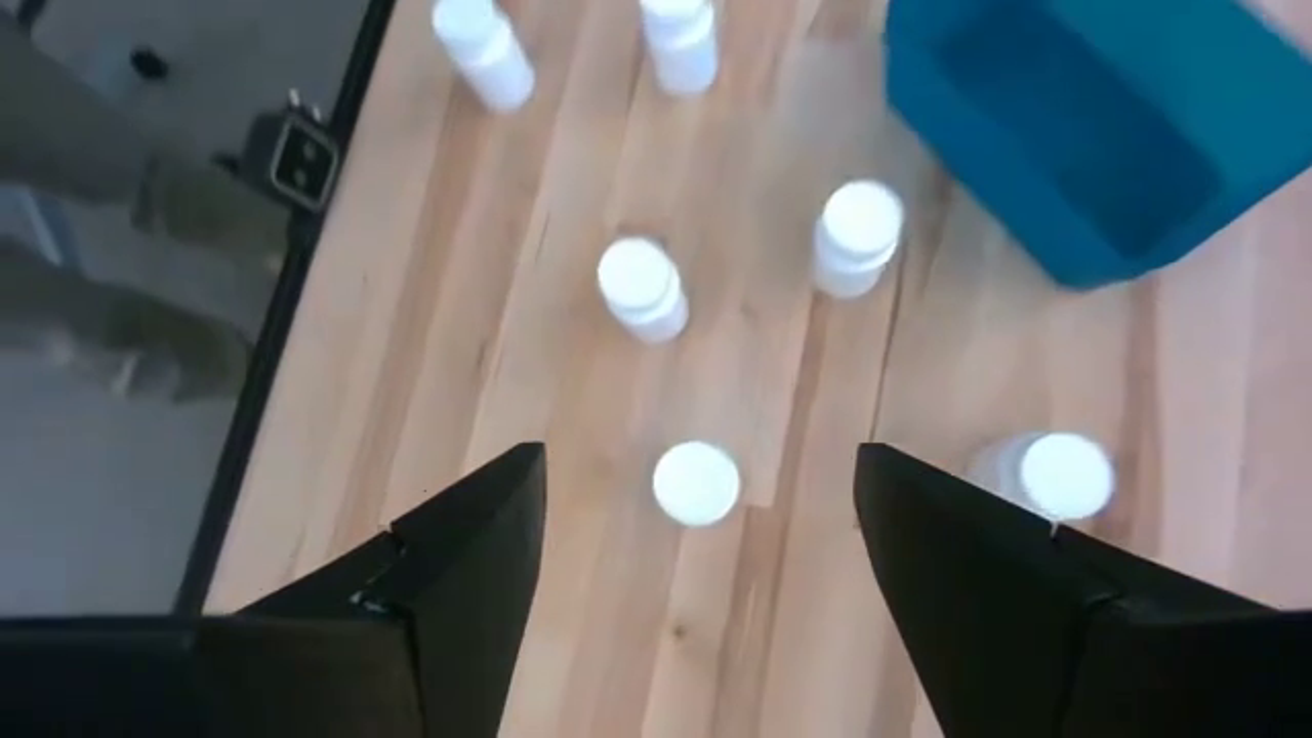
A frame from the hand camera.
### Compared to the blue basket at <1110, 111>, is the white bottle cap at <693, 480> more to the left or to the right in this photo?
left

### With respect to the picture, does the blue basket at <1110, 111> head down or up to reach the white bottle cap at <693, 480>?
down

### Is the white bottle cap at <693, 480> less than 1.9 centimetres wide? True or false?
false

